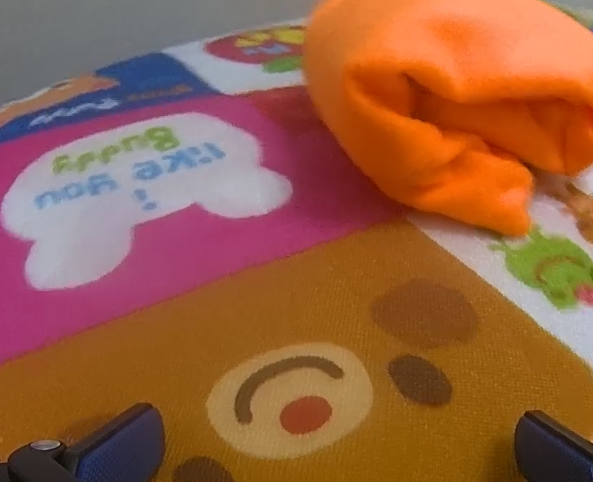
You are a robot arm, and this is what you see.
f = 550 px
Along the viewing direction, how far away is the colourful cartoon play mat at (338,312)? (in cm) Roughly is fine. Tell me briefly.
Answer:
The colourful cartoon play mat at (338,312) appears at a camera distance of 19 centimeters.
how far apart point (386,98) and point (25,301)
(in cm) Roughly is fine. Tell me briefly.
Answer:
The direct distance between point (386,98) and point (25,301) works out to 16 centimeters.
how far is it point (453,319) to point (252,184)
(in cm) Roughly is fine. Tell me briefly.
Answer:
The distance from point (453,319) to point (252,184) is 12 centimeters.
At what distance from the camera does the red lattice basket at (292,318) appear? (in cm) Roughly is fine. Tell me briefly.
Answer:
I'd need a view that shows the red lattice basket, and this one doesn't.
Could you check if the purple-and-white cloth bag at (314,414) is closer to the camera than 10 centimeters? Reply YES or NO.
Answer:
This image doesn't seem to have a purple-and-white cloth bag in it.
